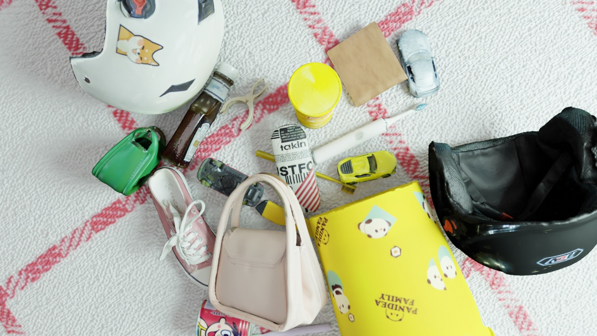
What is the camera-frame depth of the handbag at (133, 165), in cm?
72.0
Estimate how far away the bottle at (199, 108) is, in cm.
73.9
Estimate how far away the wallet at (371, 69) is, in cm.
74.6
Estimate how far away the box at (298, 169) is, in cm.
73.5
